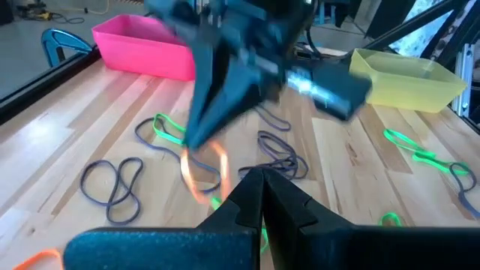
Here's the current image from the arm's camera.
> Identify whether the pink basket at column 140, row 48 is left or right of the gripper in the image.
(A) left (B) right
A
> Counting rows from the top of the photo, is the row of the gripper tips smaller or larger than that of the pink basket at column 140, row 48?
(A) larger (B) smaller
A
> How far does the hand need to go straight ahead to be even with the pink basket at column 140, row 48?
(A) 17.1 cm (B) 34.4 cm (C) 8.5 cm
B
